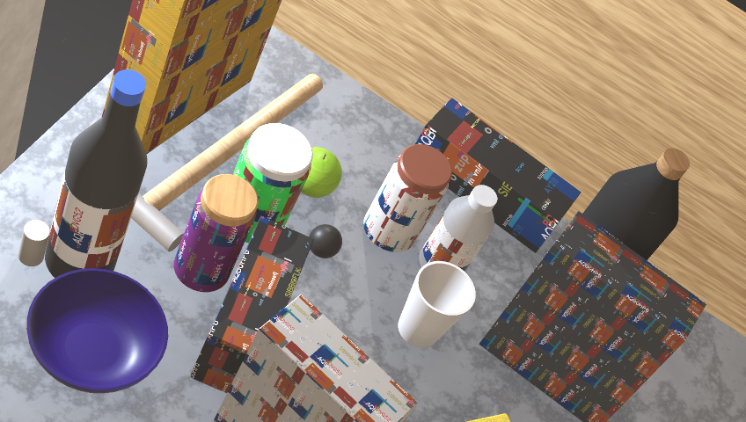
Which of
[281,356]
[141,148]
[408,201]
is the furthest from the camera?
[408,201]

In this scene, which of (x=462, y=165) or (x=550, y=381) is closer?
(x=550, y=381)

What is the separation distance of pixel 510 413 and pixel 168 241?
431 millimetres

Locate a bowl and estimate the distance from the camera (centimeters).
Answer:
[97,331], 145.3 centimeters

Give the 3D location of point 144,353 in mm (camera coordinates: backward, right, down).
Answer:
(-1443, -238, 149)

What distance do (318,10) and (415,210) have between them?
0.757 metres

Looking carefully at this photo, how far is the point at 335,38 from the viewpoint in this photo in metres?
2.262

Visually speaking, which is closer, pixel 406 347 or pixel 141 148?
pixel 141 148

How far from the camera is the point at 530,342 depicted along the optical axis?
1556 millimetres

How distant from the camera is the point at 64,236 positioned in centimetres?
141.9

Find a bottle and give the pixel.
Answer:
(100, 185)

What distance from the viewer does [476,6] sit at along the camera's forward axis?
208.3cm

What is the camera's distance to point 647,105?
2.046 meters

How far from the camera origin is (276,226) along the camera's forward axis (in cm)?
149.6

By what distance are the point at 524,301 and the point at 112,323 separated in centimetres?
44.7

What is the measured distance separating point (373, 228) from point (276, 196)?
16.0cm

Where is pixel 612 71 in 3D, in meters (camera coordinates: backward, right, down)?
(-2.038, 0.353, -0.206)

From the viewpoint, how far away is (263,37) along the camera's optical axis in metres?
1.655

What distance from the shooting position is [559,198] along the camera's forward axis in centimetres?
168.5
